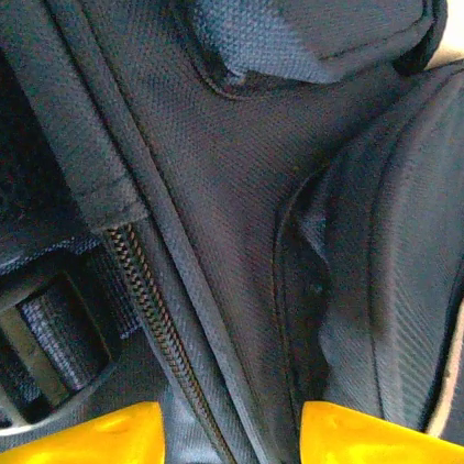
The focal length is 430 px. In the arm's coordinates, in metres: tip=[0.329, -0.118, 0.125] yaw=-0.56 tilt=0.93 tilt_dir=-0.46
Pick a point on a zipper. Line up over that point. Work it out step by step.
Zipper: pixel (147, 296)
Spot straight below the gripper: (189, 402)
Offset right in the picture ~ -0.004 m
Offset up in the picture ~ 0.028 m
Picture right, in the arm's axes = (cos(yaw), sin(yaw)) = (cos(-0.56), sin(-0.56)) = (0.847, -0.531)
Picture up, in the arm's axes = (-sin(yaw), cos(yaw)) = (0.531, 0.847)
Move = offset right * picture right + offset up * picture up = -0.004 * (0.847, -0.531) + 0.028 * (0.531, 0.847) = (0.011, 0.026) m
Goal = tip + move = (0.329, -0.118) + (0.011, 0.026) = (0.340, -0.092) m
Distance to move = sqrt(0.011**2 + 0.026**2) = 0.028 m
Lined up before the move (within 0.02 m)? 0.028 >= 0.02, so no
